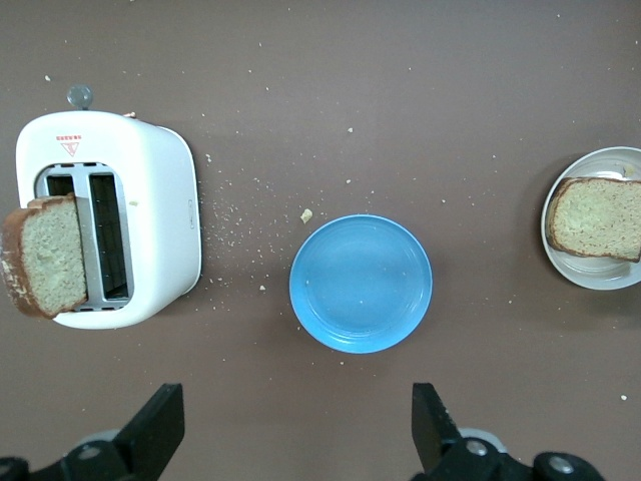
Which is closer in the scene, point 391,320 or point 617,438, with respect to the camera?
point 391,320

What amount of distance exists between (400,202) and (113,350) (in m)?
0.471

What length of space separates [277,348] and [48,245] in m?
0.329

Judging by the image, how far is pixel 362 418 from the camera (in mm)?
593

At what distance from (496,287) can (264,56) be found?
457mm

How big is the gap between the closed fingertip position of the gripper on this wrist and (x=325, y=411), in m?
0.468

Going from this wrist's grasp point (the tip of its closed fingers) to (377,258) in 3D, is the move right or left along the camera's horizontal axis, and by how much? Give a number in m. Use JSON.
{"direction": "right", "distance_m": 0.085}

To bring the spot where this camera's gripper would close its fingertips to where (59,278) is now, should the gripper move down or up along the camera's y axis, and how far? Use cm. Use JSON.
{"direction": "up", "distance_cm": 3.1}

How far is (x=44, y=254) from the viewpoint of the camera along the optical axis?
1.111ft

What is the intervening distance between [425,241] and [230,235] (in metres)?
0.276

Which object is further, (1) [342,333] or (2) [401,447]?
(2) [401,447]

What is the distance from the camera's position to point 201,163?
53.2 centimetres

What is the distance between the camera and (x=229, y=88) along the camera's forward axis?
1.700ft

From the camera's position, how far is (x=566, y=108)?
1.735 feet

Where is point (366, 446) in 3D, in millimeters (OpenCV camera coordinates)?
(66, 314, 601)

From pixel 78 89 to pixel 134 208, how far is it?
131mm

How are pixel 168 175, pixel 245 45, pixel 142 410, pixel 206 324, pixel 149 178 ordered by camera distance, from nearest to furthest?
pixel 142 410 → pixel 149 178 → pixel 168 175 → pixel 245 45 → pixel 206 324

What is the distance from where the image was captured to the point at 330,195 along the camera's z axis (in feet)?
1.778

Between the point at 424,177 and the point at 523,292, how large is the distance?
0.225m

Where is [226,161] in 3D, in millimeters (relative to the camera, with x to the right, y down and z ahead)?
(-133, -114, 532)

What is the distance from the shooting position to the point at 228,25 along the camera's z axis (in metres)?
0.506

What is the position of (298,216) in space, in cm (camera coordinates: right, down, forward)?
(-3.5, -3.9, 54.6)

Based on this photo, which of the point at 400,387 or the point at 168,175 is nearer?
the point at 168,175

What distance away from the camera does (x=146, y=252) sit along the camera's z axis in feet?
1.275

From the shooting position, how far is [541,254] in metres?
0.559

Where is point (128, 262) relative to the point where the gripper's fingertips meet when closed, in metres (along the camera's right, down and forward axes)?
(-0.186, -0.045, 0.223)

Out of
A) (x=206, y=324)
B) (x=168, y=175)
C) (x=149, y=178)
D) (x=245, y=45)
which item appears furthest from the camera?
(x=206, y=324)
